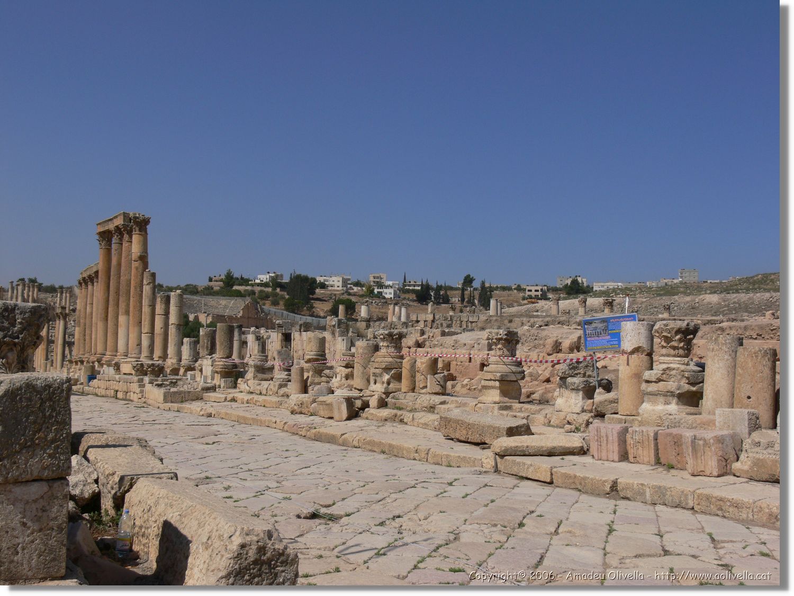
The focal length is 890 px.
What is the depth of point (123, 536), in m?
5.806
